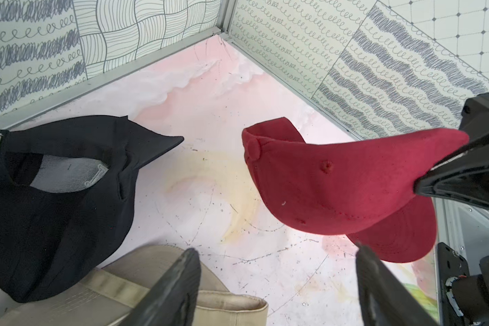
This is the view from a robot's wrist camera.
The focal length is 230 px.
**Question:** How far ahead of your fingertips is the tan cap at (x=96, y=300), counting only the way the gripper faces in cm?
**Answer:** ~7.0 centimetres

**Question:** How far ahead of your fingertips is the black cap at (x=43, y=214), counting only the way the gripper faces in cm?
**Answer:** ~11.1 centimetres

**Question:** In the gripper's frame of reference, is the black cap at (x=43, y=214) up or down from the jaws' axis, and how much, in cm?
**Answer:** down 9.0 centimetres

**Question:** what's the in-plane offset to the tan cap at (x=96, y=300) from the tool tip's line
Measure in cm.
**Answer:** left 18.0 centimetres / down 15.7 centimetres

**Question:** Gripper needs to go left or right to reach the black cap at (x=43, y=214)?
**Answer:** left

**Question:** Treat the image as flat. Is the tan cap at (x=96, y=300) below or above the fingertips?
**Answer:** below

